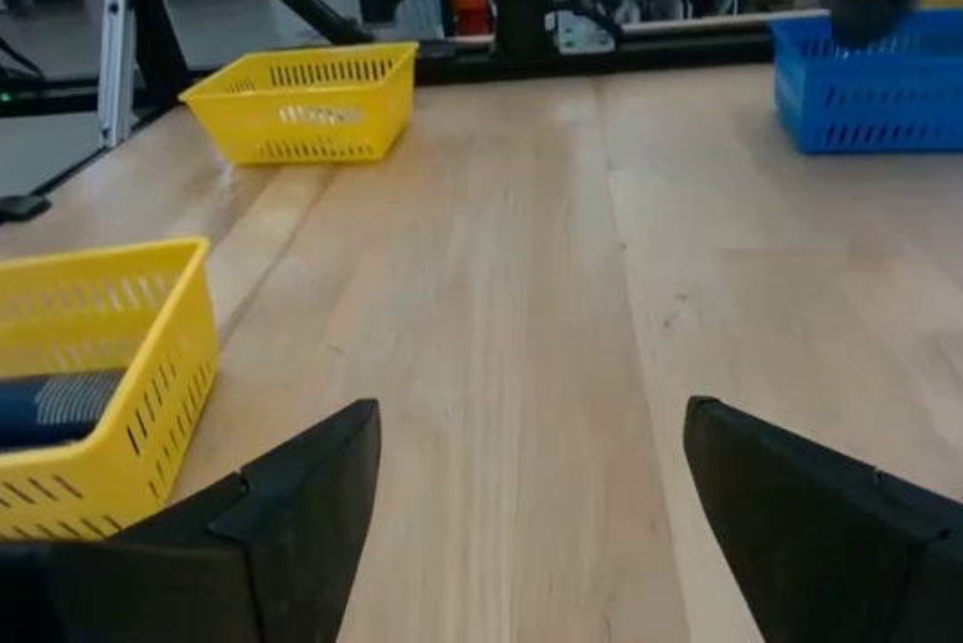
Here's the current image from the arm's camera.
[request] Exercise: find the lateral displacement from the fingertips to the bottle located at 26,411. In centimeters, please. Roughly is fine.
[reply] left by 18 cm
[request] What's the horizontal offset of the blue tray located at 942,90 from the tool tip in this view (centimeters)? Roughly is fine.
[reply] right by 25 cm
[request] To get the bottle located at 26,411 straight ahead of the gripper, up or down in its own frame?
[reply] down
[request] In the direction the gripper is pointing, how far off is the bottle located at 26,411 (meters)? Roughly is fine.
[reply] approx. 0.09 m
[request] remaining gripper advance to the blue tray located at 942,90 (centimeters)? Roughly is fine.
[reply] approx. 25 cm
